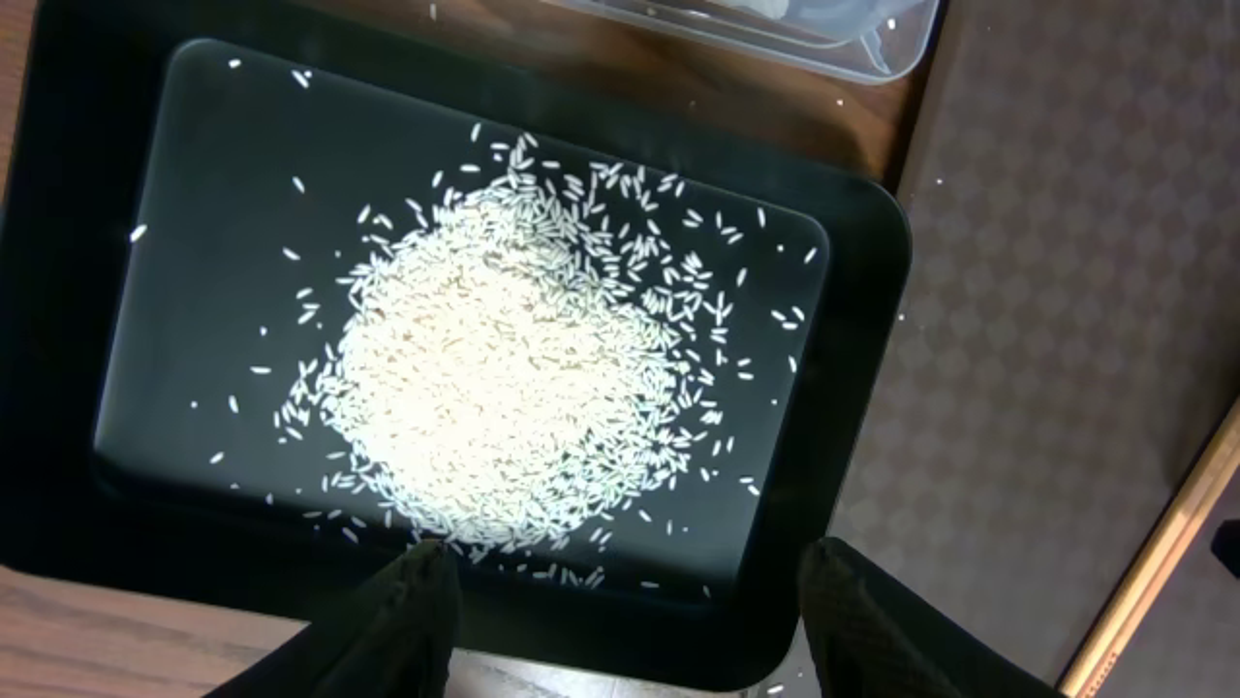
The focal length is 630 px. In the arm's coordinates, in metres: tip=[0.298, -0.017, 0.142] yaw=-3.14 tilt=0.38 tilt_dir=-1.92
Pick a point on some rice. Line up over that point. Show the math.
Rice: at (516, 369)
Going straight down, the gripper lands at: (568, 399)
Gap right in the image: about -0.019 m
Gap up in the image: about 0.011 m
Image right, in the arm's axes = (cos(yaw), sin(yaw)) = (cos(-3.14), sin(-3.14)) = (-1.000, -0.002)
Image up, in the arm's axes = (-sin(yaw), cos(yaw)) = (0.002, -1.000)
Move = gap right * image right + gap up * image up = -0.019 * (-1.000, -0.002) + 0.011 * (0.002, -1.000) = (0.019, -0.011) m
Goal = tip + move = (0.298, -0.017) + (0.019, -0.011) = (0.317, -0.028) m
Distance to move = sqrt(0.019^2 + (-0.011)^2) = 0.022 m
Already lined up (within 0.02 m)? 0.022 >= 0.02, so no
